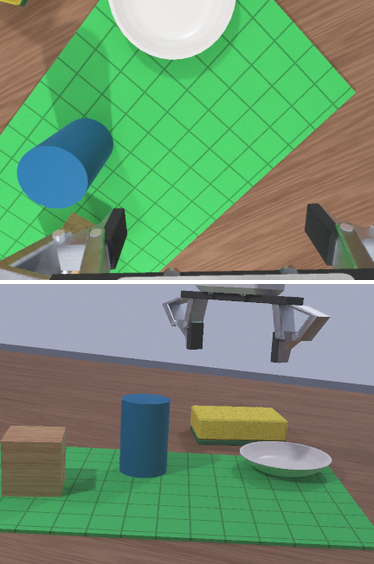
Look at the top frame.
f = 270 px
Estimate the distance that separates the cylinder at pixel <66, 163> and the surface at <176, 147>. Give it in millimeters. Estimated: 103 millimeters.
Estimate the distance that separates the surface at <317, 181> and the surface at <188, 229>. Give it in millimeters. Estimated: 140 millimeters.
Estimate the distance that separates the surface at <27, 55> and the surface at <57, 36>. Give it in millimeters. Estimated: 31 millimeters.
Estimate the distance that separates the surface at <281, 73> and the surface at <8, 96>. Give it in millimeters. Estimated: 240 millimeters.
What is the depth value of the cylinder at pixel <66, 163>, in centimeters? Looks like 18.2 centimeters.
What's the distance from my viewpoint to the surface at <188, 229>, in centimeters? Approximately 28.6 centimeters.
